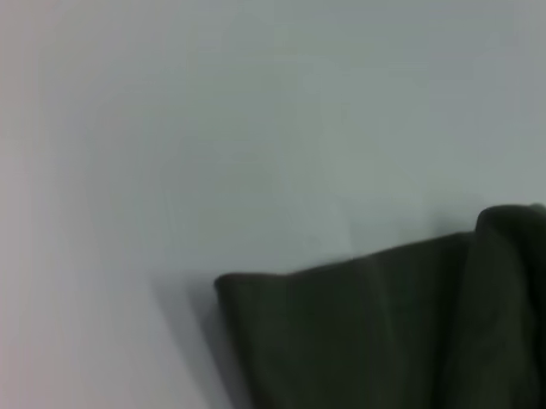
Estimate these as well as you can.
1. Estimate the camera's range to pixel 159,391. I need it in centimeters. Answer in a sentence.
Judging by eye, pixel 159,391 is 19.7 cm from the camera.
2. What's the distance to the shirt at 453,341 from the camera position? I need it in centimeters. Answer in a sentence.
The shirt at 453,341 lies at roughly 24.5 cm from the camera.
3. I want to know how far pixel 11,202 is from pixel 60,236. I need it in centimeters. Answer in a sentence.
The straight-line distance between pixel 11,202 and pixel 60,236 is 1.7 cm.
